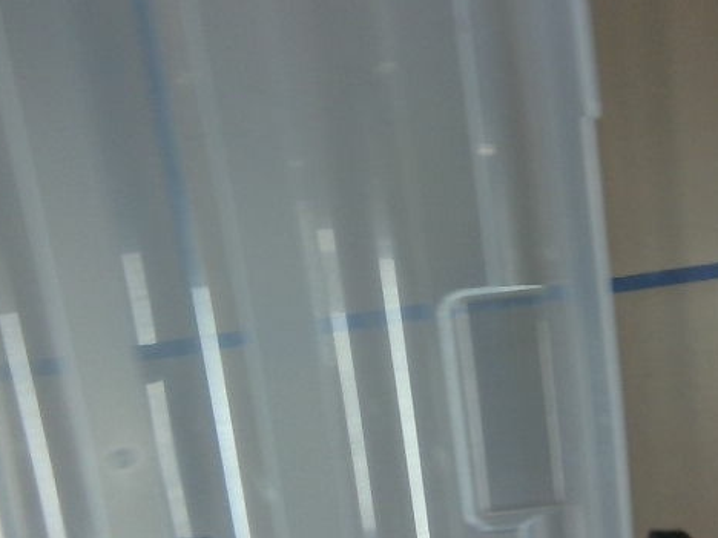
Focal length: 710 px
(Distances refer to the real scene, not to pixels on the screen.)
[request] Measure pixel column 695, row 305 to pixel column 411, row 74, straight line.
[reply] 9.0 inches
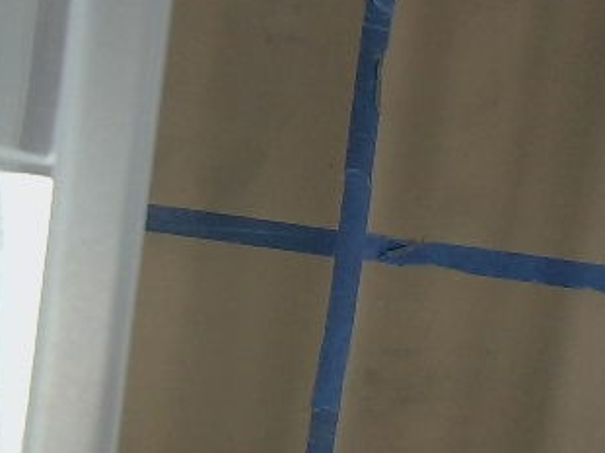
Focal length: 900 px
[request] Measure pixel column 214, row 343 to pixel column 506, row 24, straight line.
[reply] 6.0 inches
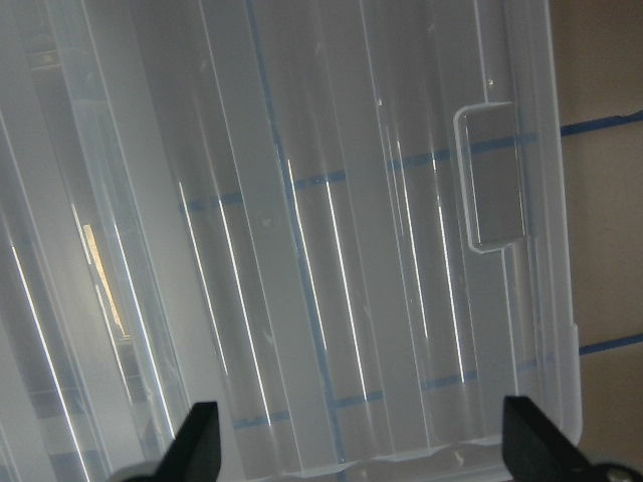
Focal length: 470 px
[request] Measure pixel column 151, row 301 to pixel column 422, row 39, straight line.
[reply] 14.4 inches
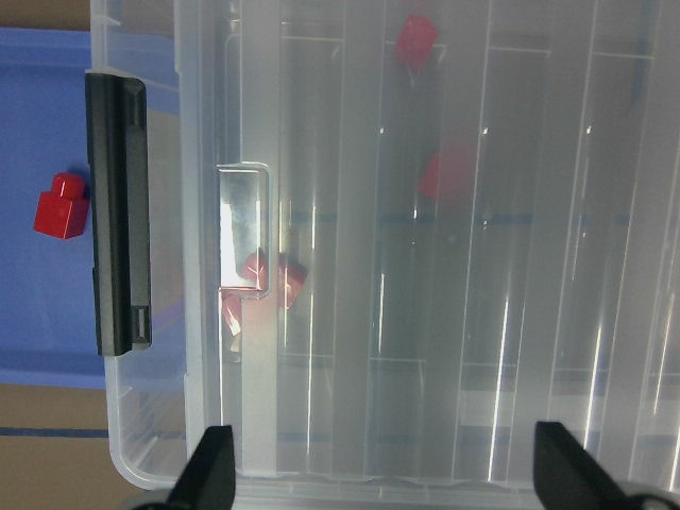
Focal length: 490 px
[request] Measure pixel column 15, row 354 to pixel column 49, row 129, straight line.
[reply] 9.1 inches
